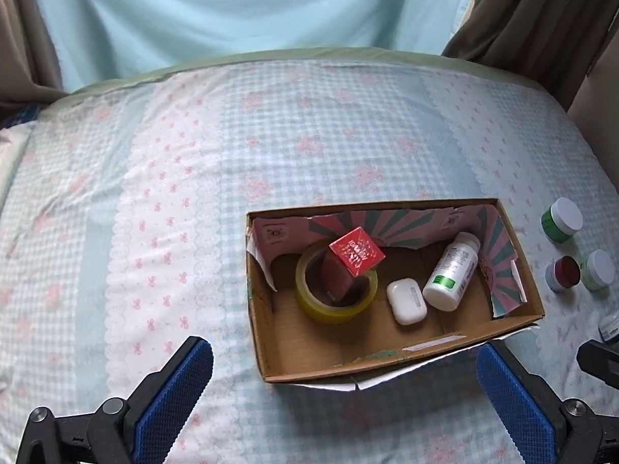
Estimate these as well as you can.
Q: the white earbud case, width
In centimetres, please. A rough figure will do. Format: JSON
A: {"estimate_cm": 4}
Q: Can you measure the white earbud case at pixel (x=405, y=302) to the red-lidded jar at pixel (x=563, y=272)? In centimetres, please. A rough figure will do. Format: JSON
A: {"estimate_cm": 28}
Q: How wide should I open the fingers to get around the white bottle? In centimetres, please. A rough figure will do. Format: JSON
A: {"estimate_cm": 5}
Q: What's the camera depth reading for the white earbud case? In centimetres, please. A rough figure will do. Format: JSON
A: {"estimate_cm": 38}
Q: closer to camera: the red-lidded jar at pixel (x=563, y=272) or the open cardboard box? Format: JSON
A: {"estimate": "open cardboard box"}
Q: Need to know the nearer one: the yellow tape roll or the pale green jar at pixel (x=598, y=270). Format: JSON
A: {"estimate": "yellow tape roll"}
